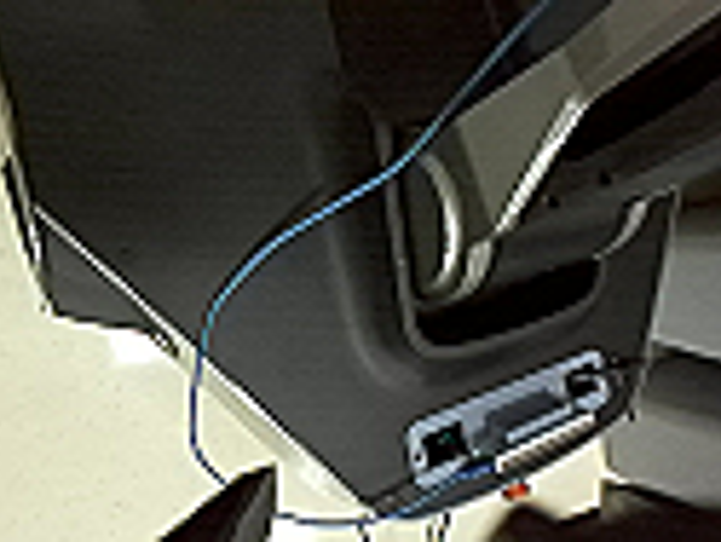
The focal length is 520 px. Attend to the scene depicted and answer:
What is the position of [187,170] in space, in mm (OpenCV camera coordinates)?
(-113, -66, 340)

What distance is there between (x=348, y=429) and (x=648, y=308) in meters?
0.345

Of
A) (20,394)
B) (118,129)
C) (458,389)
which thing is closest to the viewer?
(118,129)

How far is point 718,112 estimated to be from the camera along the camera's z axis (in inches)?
7.76

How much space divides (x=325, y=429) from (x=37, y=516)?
0.457 meters

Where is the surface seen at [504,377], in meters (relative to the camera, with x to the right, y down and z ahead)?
(0.121, 0.090, 0.441)

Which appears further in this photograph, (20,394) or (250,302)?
(20,394)

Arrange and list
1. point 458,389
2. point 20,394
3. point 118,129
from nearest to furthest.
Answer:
point 118,129 < point 458,389 < point 20,394

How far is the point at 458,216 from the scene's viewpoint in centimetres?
32.2

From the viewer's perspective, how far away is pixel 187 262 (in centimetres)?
33.7

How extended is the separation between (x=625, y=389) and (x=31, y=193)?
1.721ft

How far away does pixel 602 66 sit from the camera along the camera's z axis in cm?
23.1

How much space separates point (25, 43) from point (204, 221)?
148 millimetres

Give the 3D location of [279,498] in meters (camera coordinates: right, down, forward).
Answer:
(-0.115, 0.325, 0.741)

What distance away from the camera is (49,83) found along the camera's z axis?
316mm

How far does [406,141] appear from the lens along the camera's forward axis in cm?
34.8

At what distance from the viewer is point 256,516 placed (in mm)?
113

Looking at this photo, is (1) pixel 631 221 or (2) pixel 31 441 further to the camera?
(2) pixel 31 441

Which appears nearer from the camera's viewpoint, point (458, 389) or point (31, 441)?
point (458, 389)

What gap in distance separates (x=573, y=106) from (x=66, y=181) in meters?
0.289

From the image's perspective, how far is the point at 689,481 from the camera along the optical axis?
0.884 metres

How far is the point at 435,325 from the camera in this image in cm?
43.7

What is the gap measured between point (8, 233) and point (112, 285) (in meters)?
0.324
